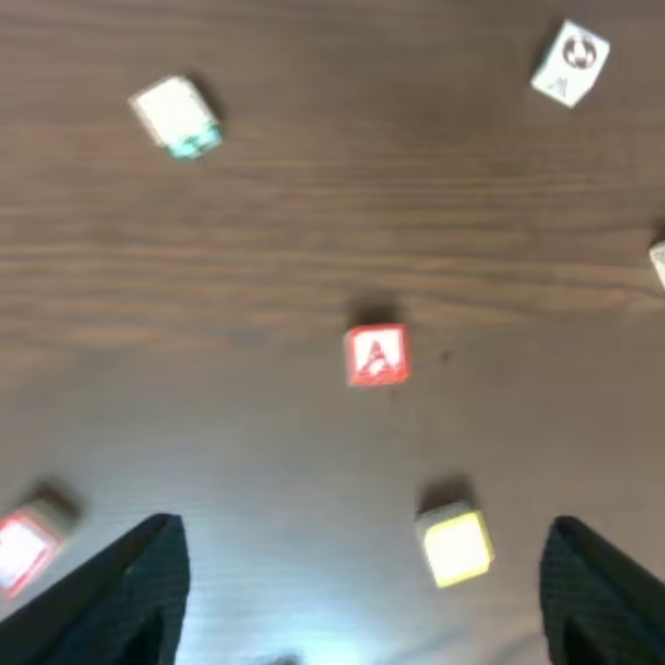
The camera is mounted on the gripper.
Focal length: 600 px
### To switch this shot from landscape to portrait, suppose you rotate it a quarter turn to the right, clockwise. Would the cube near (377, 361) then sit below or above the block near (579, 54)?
above

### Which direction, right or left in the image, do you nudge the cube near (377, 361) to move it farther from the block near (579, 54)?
left

